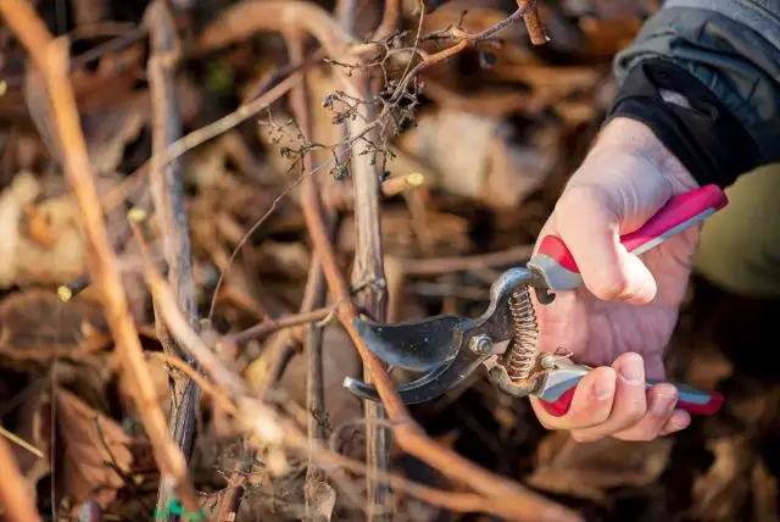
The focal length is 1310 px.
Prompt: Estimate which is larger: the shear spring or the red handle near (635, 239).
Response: the red handle

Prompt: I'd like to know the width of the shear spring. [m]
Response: ~0.011 meters

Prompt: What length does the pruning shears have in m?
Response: ~0.195 meters

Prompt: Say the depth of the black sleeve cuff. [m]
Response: ~0.690 meters

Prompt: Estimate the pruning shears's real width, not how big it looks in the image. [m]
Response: ~0.069 meters

